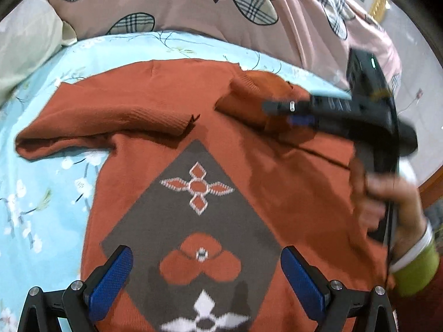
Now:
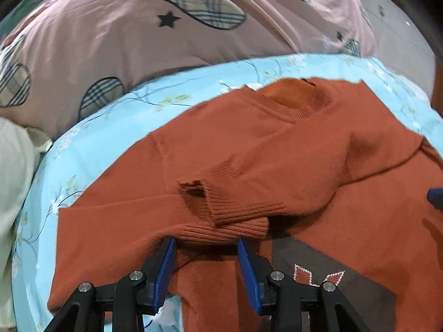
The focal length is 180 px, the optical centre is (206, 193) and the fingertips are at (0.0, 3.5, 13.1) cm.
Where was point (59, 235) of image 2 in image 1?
[53, 98]
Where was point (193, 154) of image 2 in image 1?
[172, 81]
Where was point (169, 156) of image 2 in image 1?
[156, 77]
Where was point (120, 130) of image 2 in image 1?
[133, 51]
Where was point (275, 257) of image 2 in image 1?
[185, 152]
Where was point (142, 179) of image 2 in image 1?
[131, 82]
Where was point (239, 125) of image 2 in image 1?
[213, 81]
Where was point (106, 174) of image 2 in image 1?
[108, 72]
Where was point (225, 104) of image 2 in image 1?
[214, 66]
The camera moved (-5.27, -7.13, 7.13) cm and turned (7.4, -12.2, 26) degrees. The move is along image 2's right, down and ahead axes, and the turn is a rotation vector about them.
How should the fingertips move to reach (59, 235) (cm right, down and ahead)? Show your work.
Same point in image 1: (53, 98)
Lens distortion: too large to triangulate
Estimated depth ≈ 18.2 cm
Right of the camera ≈ -20.4 cm
Down from the camera ≈ 5.7 cm
Offset = (right, down, depth) − fingertips = (-20.4, 5.7, 18.2) − (0.0, 3.5, 13.1) = (-20.4, 2.2, 5.1) cm
Is that point where the fingertips would close? no
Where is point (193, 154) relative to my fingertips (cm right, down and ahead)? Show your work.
Same point in image 1: (172, 81)
Lens distortion: too large to triangulate
Estimated depth ≈ 21.2 cm
Right of the camera ≈ -1.6 cm
Down from the camera ≈ -4.8 cm
Offset = (right, down, depth) − fingertips = (-1.6, -4.8, 21.2) − (0.0, 3.5, 13.1) = (-1.6, -8.3, 8.1) cm
Is that point where the fingertips would close? no
